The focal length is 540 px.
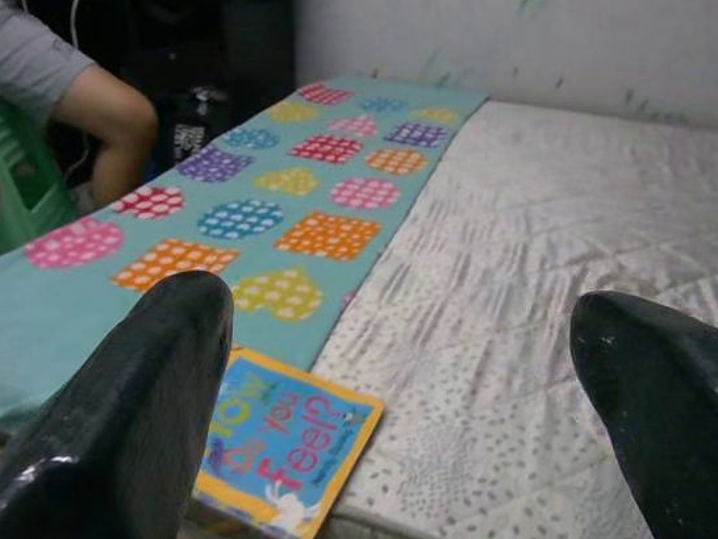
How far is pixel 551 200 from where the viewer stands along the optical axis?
951 millimetres

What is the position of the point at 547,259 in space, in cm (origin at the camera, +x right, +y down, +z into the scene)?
(27.8, -1.4, 78.1)

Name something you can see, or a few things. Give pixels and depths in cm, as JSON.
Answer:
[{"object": "book", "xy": [283, 439], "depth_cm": 48.8}]

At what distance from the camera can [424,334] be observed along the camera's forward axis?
2.076 ft

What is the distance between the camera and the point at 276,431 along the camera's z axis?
1.624ft

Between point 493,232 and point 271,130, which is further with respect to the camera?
point 271,130

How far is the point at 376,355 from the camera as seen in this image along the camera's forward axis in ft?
1.973

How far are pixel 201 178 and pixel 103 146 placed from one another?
1.090ft

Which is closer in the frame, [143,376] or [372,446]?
[143,376]

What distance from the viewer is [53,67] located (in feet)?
3.562

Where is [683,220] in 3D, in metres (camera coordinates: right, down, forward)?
(0.557, -0.085, 0.901)

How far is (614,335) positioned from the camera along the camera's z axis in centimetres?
8.7

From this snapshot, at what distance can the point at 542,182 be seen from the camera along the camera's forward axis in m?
1.019

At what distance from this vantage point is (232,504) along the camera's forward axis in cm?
43.2

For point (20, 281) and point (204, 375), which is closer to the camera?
point (204, 375)

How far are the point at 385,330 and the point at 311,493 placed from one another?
23.6cm

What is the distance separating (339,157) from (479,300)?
1.729ft

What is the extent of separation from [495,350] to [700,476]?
558mm
